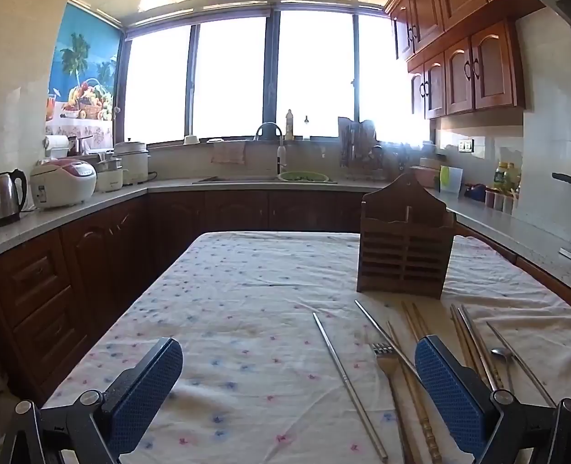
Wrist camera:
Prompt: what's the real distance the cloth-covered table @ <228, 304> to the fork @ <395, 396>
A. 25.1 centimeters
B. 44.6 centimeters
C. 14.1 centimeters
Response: A

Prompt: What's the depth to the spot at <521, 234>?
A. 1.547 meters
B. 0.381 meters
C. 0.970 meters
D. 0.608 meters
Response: D

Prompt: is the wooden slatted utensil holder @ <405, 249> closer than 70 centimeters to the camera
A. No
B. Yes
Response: B

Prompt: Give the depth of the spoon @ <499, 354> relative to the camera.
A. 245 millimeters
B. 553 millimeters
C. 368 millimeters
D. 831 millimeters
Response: A

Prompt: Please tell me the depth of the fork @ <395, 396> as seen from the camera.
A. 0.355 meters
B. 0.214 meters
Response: B

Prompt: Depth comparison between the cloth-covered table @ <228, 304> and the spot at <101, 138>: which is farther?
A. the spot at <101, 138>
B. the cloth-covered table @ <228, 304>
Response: A

